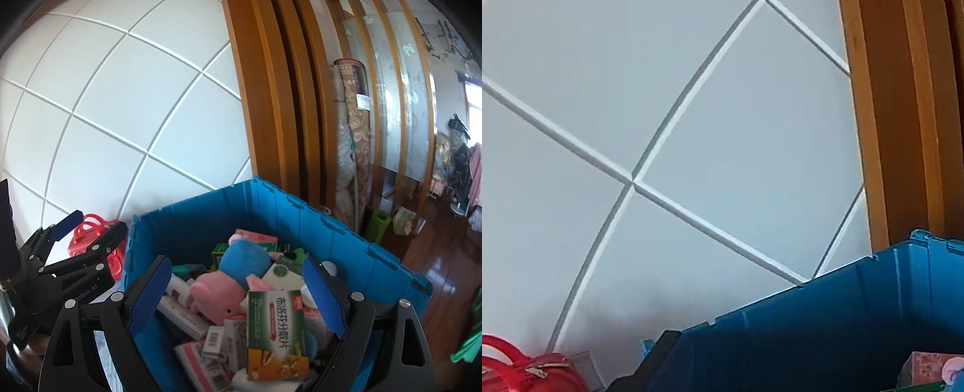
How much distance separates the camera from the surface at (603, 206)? 66.7 centimeters
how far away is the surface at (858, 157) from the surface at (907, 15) 31.7 centimeters
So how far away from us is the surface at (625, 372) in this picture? 69.8 centimeters
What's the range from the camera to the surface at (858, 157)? 82.8 centimeters
